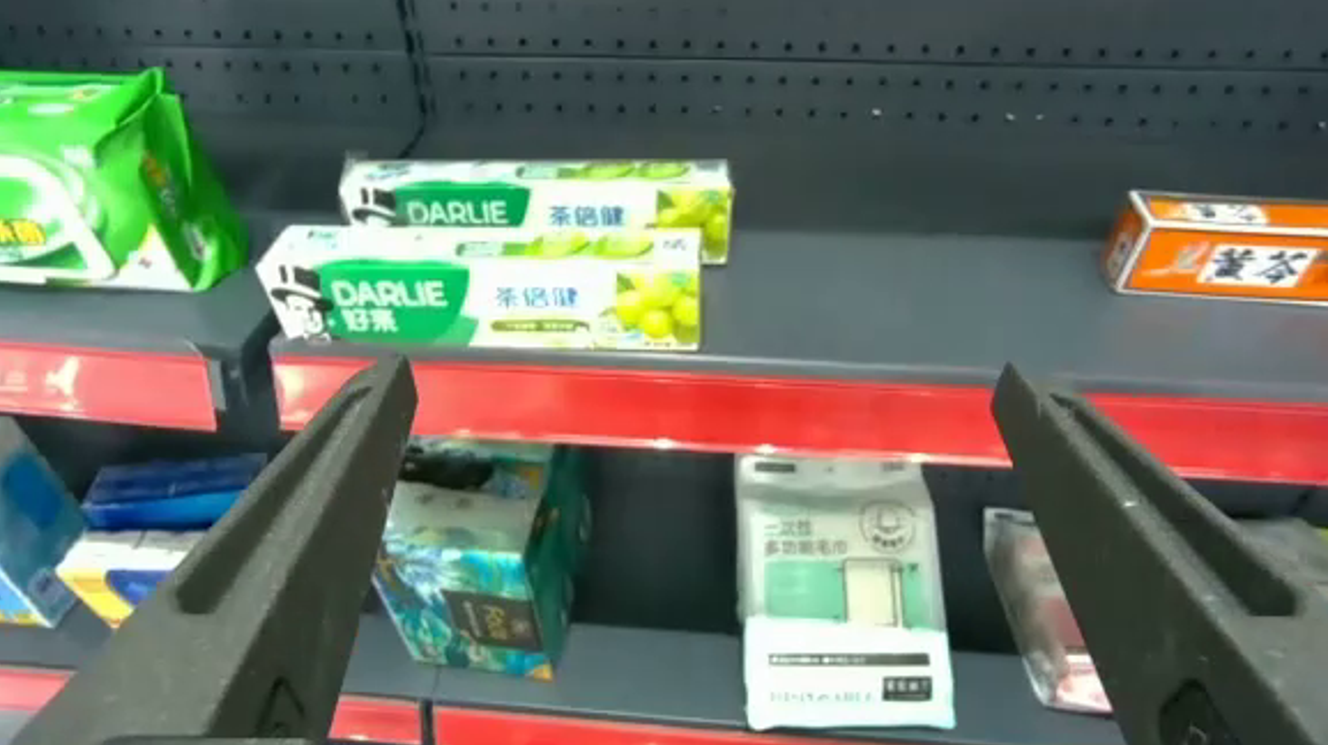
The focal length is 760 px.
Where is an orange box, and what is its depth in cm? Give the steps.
Position in the image: (1197, 244)
Endpoints: (1245, 298), (1251, 199)
Size in pixels = √((1251 - 1245)² + (298 - 199)²) = 99 px
Physical size ≈ 5.1 cm
Depth = focal length × physical size / size in pixels = 760 × 5.1 / 99 = 39.2 cm
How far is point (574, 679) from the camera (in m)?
0.704
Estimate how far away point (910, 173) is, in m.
0.533
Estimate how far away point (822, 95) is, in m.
0.578
